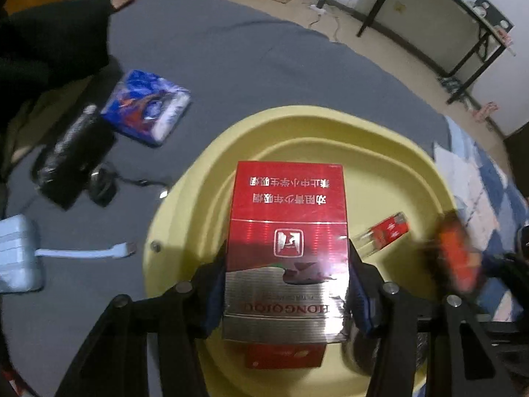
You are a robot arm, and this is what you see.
Do you know how wide the red pack located at <287, 279> is? Answer in a sentence.
Answer: A gripper closing on the red pack located at <287, 279> needs an opening of about 5.4 centimeters.
Which of the red pack located at <287, 279> and the yellow basin is at the front, depth-wise? Answer in a sentence.
Answer: Of the red pack located at <287, 279> and the yellow basin, the shallower in depth is the red pack.
Tell me the distance between the red pack located at <287, 279> and the yellow basin located at <390, 176>. Answer in a sentence.
Answer: The yellow basin located at <390, 176> lies at a distance from the red pack located at <287, 279> of about 15.9 centimeters.
